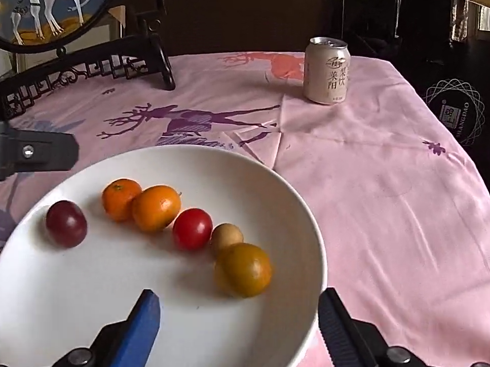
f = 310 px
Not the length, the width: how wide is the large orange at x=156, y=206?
Something like 4.2 centimeters.
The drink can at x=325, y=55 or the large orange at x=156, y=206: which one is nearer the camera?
The large orange is the nearer one.
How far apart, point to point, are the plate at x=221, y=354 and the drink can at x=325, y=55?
Best guess: 37.8 centimeters.
